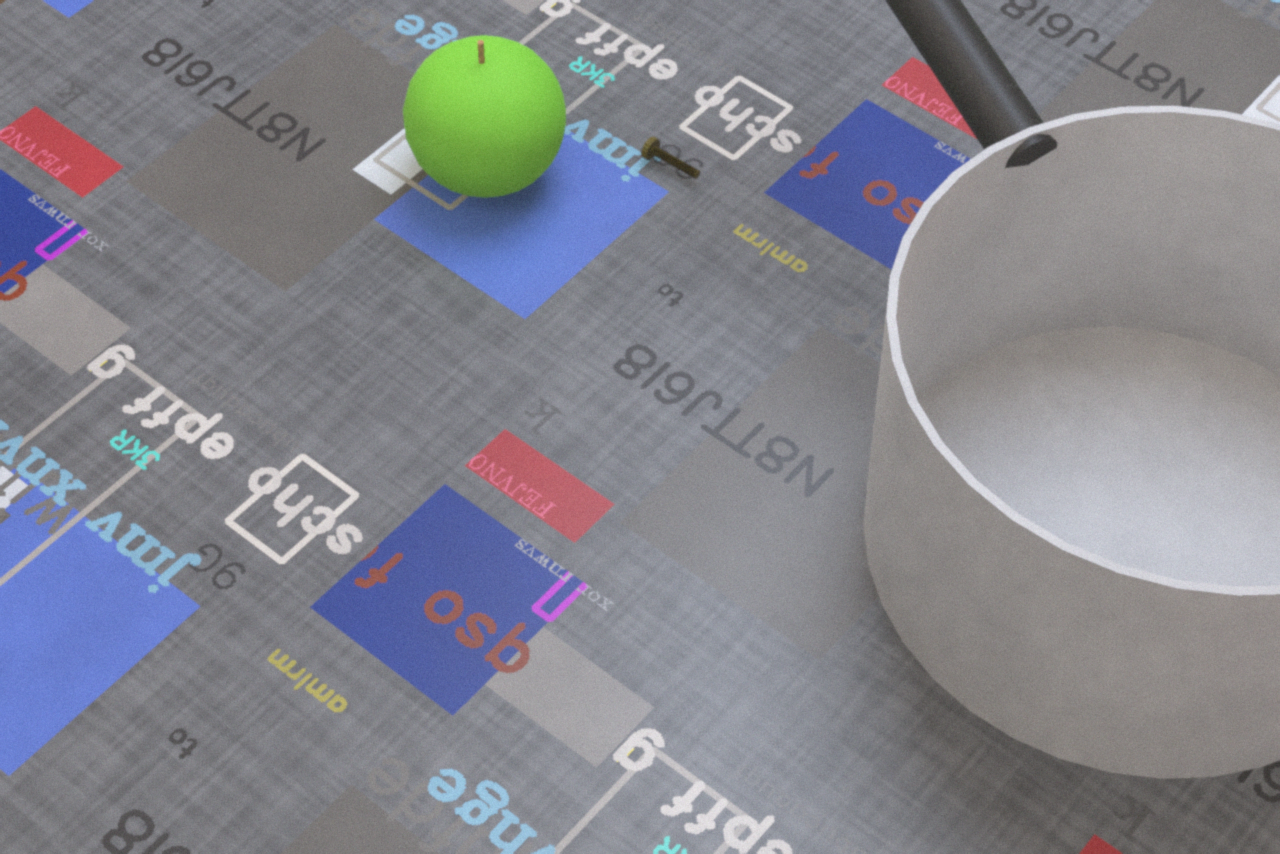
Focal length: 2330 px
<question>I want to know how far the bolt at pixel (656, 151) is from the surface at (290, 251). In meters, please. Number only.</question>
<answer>0.151</answer>
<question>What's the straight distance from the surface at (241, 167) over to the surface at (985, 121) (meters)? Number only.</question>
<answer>0.309</answer>
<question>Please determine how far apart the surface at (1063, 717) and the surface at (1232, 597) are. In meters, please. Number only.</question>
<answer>0.095</answer>
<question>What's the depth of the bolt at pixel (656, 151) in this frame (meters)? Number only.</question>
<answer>0.933</answer>
